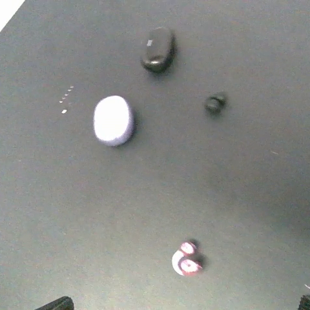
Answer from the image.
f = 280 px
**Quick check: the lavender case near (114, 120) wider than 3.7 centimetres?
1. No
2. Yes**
2.

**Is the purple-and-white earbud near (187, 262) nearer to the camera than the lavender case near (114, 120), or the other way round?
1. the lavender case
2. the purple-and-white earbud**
2.

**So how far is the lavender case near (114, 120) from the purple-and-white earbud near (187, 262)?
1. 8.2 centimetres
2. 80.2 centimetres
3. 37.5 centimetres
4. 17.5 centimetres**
4.

